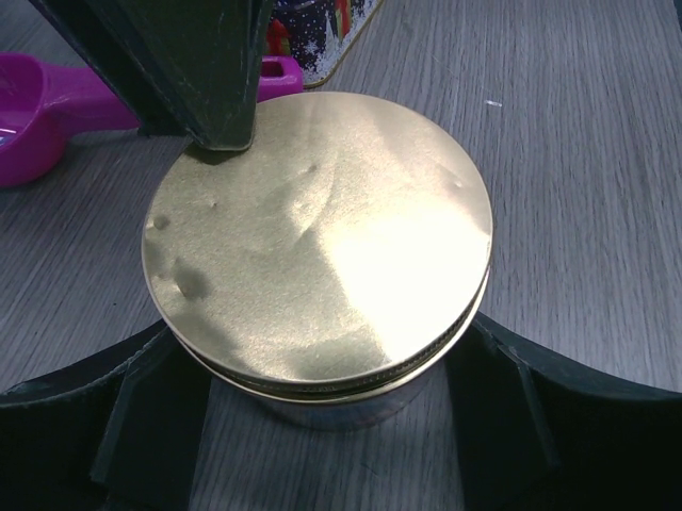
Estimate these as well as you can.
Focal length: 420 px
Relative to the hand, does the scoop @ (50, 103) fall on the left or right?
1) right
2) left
2)
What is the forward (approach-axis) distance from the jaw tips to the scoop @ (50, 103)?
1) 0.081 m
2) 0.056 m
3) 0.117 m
1)
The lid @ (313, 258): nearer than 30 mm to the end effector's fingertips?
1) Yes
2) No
2)
